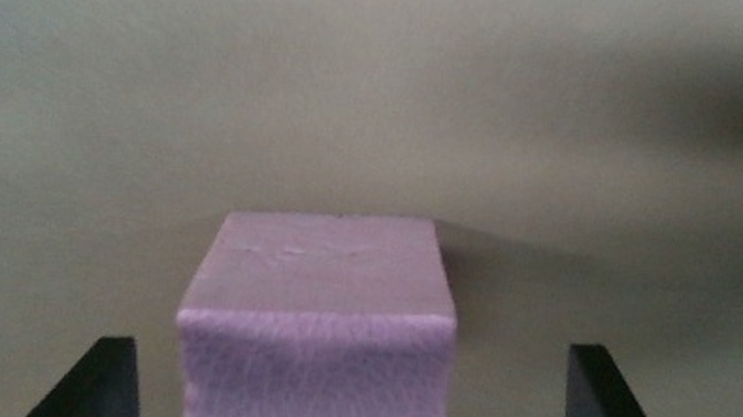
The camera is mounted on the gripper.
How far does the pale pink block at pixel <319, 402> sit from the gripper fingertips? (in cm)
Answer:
1.4 centimetres
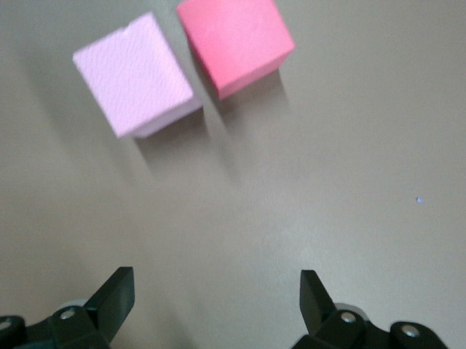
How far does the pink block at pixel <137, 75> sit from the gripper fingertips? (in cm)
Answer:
14.2 centimetres
